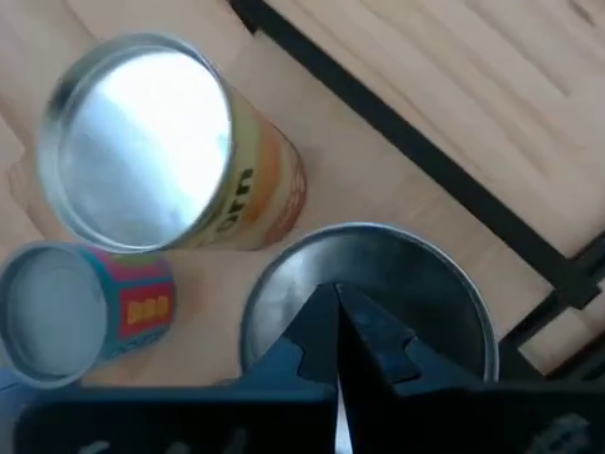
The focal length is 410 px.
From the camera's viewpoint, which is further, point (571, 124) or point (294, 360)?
point (571, 124)

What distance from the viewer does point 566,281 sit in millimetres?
176

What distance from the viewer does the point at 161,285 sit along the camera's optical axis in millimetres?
212

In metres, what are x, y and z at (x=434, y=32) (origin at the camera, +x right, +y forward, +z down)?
(0.111, 0.347, -0.165)

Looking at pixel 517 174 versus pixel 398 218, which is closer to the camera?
pixel 398 218

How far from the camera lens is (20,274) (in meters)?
0.183

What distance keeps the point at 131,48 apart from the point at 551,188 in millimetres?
315

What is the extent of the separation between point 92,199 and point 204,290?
0.098 metres

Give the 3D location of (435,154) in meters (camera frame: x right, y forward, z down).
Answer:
(0.058, 0.178, -0.031)

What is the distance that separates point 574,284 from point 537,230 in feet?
0.534

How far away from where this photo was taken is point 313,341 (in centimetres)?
7.2

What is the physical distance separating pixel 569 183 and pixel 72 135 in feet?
1.109

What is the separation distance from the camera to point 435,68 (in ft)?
1.134

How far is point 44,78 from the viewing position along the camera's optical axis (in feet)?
1.422

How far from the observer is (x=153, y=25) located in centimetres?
40.6

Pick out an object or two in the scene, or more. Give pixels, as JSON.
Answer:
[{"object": "corn can", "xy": [151, 150]}, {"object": "far-end can", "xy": [405, 280]}]

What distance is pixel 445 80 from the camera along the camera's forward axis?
34.3 cm

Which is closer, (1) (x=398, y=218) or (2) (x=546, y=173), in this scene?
(1) (x=398, y=218)
